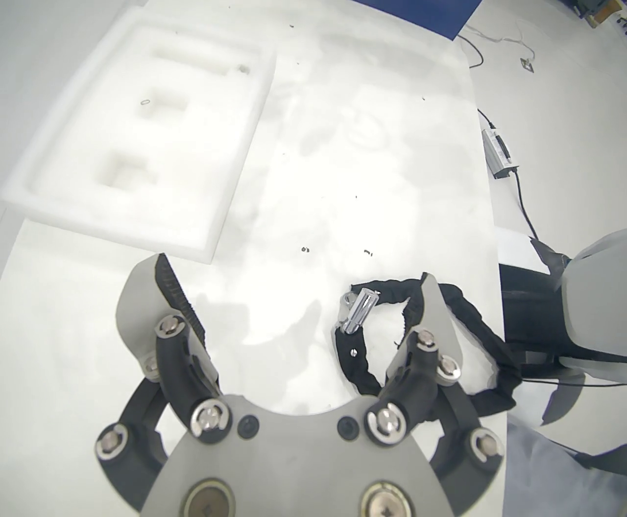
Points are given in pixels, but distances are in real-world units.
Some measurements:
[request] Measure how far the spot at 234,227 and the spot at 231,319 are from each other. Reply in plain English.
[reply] Straight-line distance, the spot at 234,227 to the spot at 231,319: 10.3 cm.
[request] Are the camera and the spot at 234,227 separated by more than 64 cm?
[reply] no
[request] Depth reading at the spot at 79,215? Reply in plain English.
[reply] In camera coordinates, the spot at 79,215 has a depth of 20.3 cm.
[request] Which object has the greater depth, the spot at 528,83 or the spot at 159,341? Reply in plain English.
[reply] Of the spot at 528,83 and the spot at 159,341, the one with the larger depth is the spot at 528,83.
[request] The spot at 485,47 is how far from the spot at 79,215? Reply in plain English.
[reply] The distance of the spot at 79,215 from the spot at 485,47 is about 258.6 cm.
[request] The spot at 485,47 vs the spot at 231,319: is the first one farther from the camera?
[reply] yes
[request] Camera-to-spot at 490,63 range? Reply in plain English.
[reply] In this image, the depth of the spot at 490,63 is roughly 151.4 cm.
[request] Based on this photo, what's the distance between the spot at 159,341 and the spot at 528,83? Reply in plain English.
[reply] The distance from the spot at 159,341 to the spot at 528,83 is 268.0 cm.
